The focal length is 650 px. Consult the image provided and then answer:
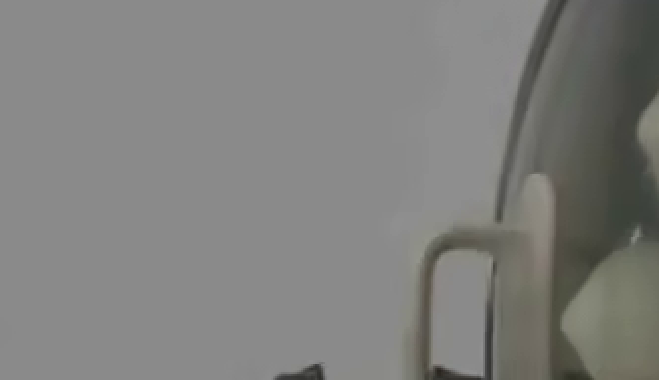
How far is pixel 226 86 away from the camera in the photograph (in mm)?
548

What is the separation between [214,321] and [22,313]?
0.16 m

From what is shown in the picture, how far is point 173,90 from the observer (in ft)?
1.80

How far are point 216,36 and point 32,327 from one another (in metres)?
0.29

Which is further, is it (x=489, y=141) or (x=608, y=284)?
(x=489, y=141)

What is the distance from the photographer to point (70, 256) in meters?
0.55

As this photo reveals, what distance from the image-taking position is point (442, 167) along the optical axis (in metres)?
0.54

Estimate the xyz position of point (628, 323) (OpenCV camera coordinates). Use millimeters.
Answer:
(114, 51, 241)

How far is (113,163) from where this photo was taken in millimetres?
552

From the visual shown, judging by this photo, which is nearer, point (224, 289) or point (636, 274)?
point (636, 274)

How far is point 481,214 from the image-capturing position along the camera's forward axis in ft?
1.77

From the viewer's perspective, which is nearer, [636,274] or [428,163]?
[636,274]

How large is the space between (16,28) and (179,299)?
25.8 cm

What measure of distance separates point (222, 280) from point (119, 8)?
0.24 meters

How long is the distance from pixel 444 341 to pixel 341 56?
254 mm

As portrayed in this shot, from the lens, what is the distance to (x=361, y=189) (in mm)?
543

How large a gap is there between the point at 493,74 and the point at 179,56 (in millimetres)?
260

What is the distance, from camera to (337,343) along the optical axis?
21.17 inches

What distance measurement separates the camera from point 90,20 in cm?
54.6

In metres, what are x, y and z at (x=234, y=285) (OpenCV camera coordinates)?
(-0.079, 0.080, 0.543)

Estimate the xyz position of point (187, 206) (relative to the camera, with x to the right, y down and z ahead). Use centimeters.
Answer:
(-11.8, 1.5, 54.8)
